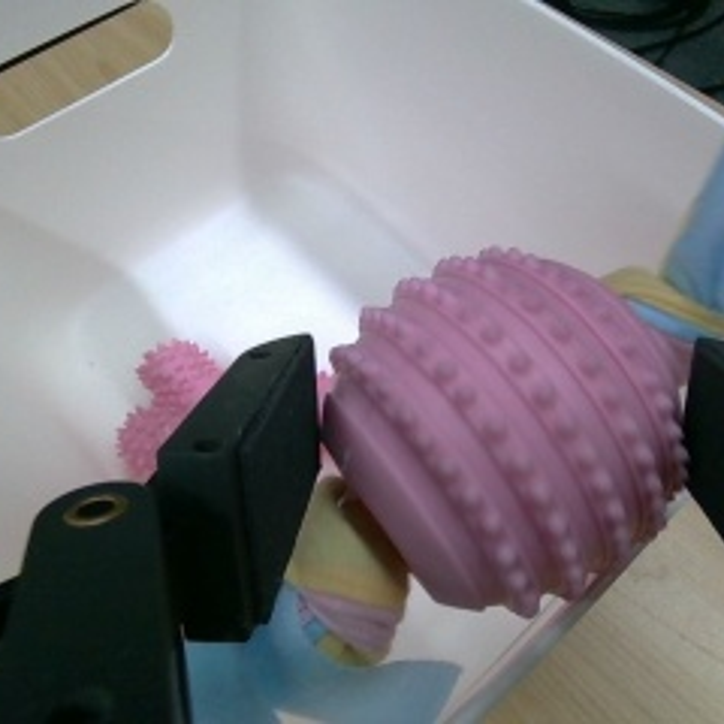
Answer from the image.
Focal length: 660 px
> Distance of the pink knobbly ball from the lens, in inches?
3.3 in
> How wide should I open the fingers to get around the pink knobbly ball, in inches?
1.8 in
